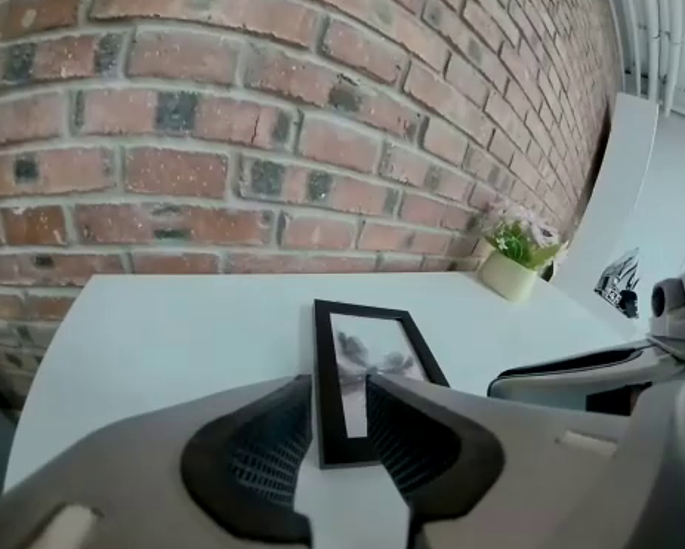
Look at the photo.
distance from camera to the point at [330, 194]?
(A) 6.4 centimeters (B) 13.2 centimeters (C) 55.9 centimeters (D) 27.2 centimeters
(D)
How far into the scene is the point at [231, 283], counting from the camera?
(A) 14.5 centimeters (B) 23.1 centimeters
(B)
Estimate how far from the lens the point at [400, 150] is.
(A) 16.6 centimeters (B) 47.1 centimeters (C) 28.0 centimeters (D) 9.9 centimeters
(C)
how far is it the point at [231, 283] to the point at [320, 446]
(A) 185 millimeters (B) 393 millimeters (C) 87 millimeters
(A)
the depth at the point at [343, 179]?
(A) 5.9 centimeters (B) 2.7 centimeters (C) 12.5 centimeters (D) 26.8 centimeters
(D)
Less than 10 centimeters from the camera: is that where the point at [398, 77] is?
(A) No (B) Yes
(A)
